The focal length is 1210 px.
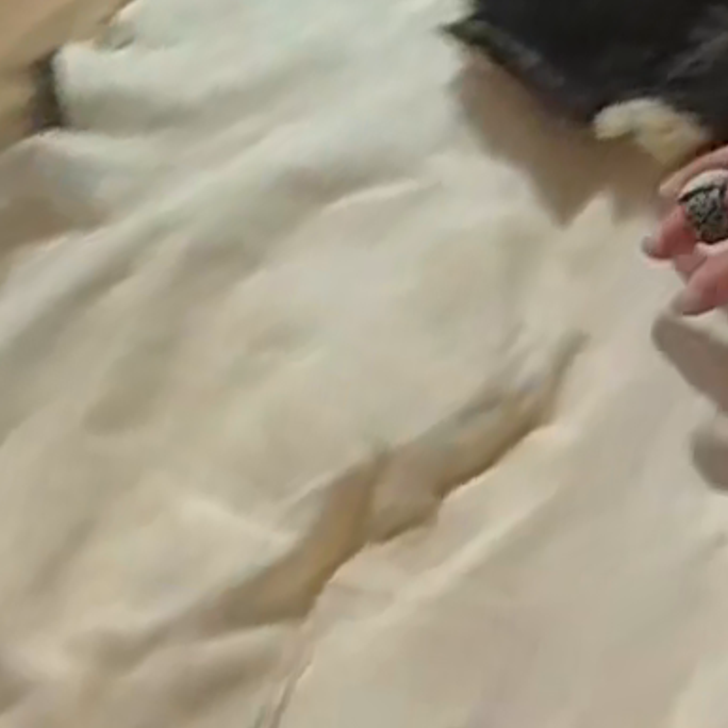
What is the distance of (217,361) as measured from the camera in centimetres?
45.3

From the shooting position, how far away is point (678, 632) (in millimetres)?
361

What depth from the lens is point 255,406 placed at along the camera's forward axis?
438 mm

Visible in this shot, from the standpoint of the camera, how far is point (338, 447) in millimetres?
415

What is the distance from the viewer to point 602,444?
0.411 meters

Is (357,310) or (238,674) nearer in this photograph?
(238,674)

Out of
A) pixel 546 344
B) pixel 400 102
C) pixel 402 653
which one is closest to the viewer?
pixel 402 653

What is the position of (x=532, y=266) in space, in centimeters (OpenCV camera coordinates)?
(6.4, -3.7, 45.4)

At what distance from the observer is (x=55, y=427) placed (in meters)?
0.446

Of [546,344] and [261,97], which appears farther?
[261,97]

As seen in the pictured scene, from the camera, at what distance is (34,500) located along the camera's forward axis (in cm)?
43.1

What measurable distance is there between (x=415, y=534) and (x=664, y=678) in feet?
0.316

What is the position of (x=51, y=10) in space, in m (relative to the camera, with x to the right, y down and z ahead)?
(-0.147, -0.170, 0.600)

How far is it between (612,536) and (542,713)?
61mm

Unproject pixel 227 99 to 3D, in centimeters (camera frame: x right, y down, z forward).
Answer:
(-5.7, -11.2, 52.3)

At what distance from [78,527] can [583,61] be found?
250 mm

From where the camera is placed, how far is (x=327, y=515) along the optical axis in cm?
40.6

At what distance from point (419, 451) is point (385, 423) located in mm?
15

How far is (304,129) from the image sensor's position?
19.88 inches

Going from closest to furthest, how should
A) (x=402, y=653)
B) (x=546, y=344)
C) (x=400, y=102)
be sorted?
(x=402, y=653)
(x=546, y=344)
(x=400, y=102)

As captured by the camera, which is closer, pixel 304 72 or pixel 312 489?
pixel 312 489

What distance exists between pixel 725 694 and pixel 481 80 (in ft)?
0.860

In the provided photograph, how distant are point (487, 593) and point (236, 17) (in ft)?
0.970
